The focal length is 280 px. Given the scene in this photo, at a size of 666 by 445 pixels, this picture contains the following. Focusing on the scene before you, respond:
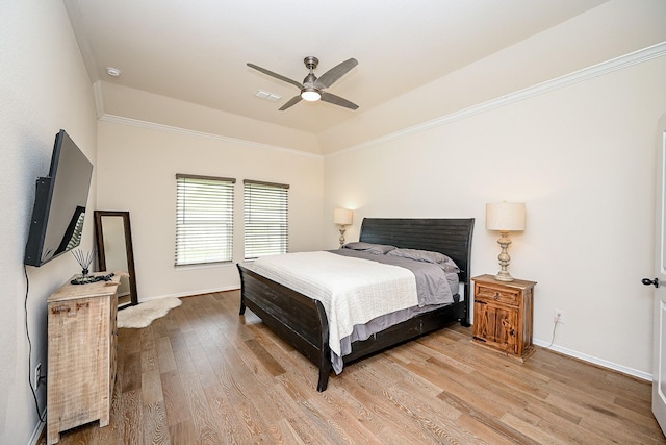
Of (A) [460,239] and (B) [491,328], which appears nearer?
(B) [491,328]

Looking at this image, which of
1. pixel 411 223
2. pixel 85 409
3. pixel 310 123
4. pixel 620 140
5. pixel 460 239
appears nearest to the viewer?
pixel 85 409

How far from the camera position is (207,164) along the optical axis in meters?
5.10

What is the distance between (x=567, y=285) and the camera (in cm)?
289

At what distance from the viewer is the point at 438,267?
3371mm

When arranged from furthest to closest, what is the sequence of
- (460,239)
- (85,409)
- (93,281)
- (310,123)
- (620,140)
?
(310,123)
(460,239)
(620,140)
(93,281)
(85,409)

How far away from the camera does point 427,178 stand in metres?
4.30

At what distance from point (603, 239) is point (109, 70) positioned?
18.6ft

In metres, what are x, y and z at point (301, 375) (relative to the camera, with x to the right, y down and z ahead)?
(-0.28, 1.33, 2.46)

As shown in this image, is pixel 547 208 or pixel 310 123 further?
pixel 310 123

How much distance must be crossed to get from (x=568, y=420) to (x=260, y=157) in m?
5.52

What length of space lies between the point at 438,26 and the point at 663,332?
9.42 feet

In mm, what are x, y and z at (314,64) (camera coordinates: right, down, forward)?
(-199, -1732, 3082)

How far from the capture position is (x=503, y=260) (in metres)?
3.10

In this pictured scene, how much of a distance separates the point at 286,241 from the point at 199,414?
4.24 metres

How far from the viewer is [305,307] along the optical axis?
2.51m

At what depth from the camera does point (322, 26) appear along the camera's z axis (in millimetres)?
2590

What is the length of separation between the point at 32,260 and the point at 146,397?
129 centimetres

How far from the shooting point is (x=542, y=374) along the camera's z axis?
2502mm

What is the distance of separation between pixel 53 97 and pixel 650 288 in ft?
16.3

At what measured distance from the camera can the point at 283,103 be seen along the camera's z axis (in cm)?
438

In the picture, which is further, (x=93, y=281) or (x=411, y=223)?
(x=411, y=223)

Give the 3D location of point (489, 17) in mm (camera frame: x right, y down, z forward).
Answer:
(1360, -1780, 2443)
